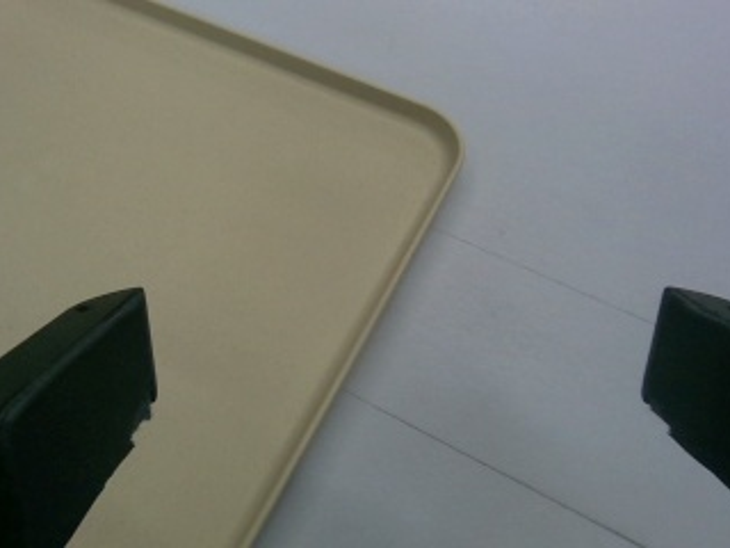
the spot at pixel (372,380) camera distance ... 0.218 m.
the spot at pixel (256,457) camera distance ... 0.197 m.
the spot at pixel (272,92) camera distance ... 0.295 m.
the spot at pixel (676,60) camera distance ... 0.340 m.
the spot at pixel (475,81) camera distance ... 0.316 m.
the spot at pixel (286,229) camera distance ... 0.251 m.
